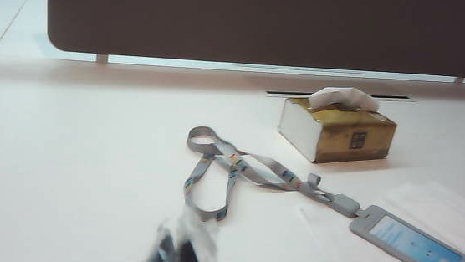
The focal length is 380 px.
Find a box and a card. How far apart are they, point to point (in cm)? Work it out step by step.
Box: pixel (339, 135), depth ≈ 52.9 cm
Card: pixel (411, 248), depth ≈ 39.1 cm
Difference in the image plane ≈ 10.6 cm
Depth difference = 52.9 - 39.1 = 13.8 cm
Straight-line distance = √(difference in the image plane² + depth difference²) = √(10.6² + 13.8²) = 17.4 cm
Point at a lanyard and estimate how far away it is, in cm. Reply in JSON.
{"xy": [230, 171], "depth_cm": 47.0}
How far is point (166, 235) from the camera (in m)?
0.359
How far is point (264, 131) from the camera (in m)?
0.603
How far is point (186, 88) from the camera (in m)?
0.723
